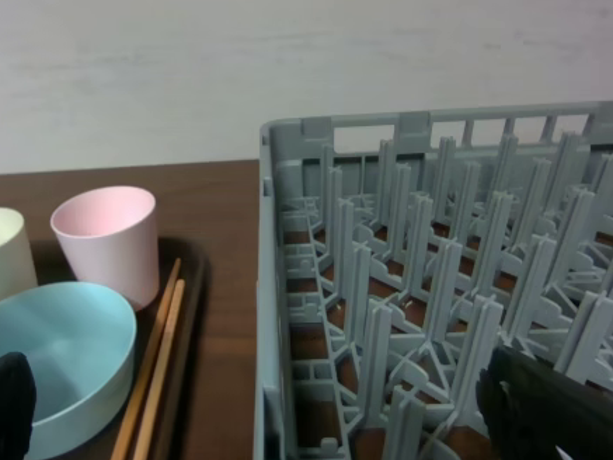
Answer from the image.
Q: Compute the depth difference, point (65, 197) minus point (268, 176). Measure in inches. Format: JSON
A: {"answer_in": 7.6}
Q: How far would I have to move to get from point (303, 410) to point (366, 31) in a straight line? Measure in inches. Format: JSON
A: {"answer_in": 17.6}
Q: i need the depth for point (354, 16)
Measure in inches. Format: JSON
A: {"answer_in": 21.3}
Q: What's the z-distance of point (334, 362) from the camera? Measure in inches. Format: JSON
A: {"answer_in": 11.8}
Q: How far apart are point (65, 197) and point (142, 279) in real space, point to point? Measure in inches. Format: JSON
A: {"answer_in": 10.4}
Q: How much extra distance from the camera does point (366, 31) have compared with point (142, 279)? Measure in inches. Format: JSON
A: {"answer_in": 8.0}
Q: Could you tell me how far apart point (354, 16) and point (268, 176) really are? Measure in inches. Format: JSON
A: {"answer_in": 12.0}
Q: how far away is point (303, 410) from the camera in this shot
Measure in inches. Format: JSON
A: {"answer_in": 10.8}
